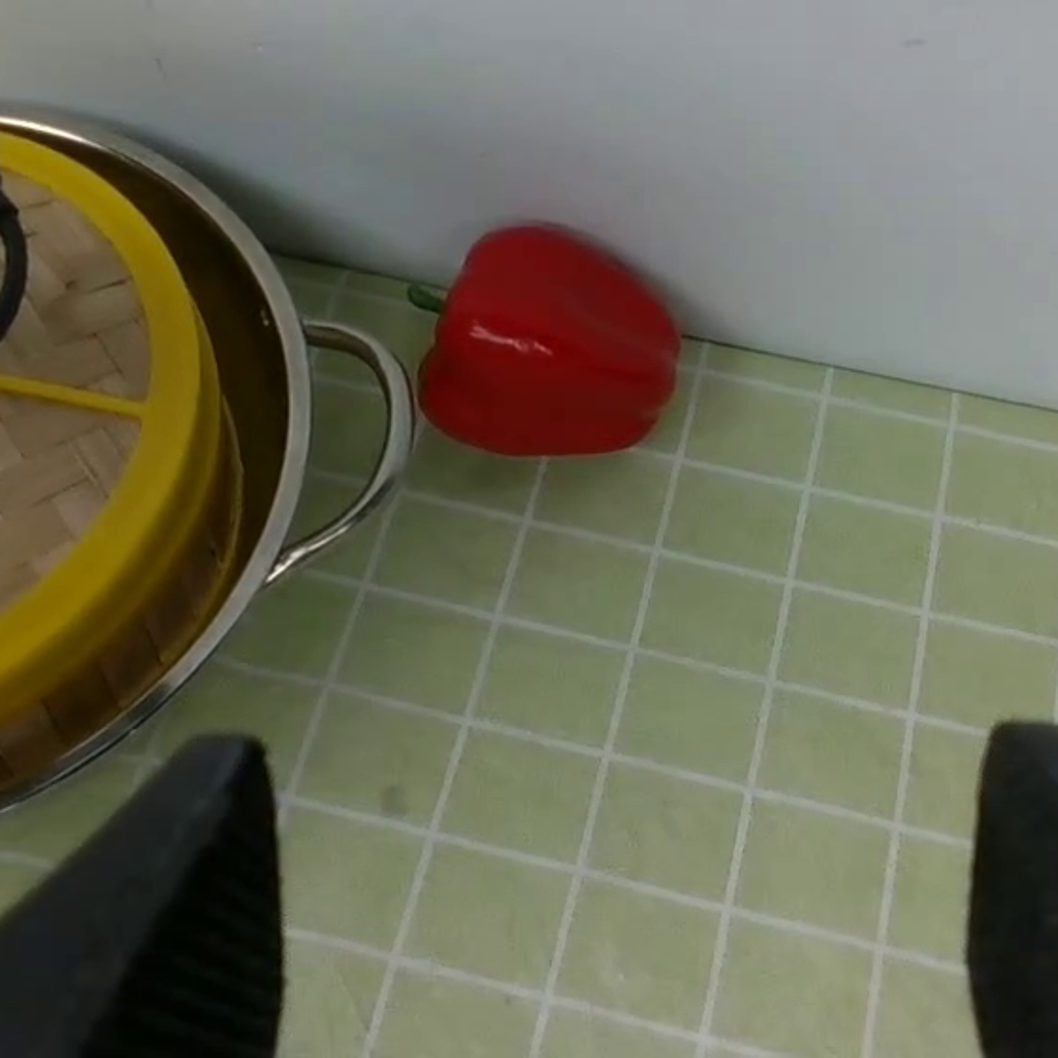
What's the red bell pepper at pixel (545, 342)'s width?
8.6 centimeters.

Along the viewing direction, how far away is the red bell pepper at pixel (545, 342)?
57.9 centimeters.

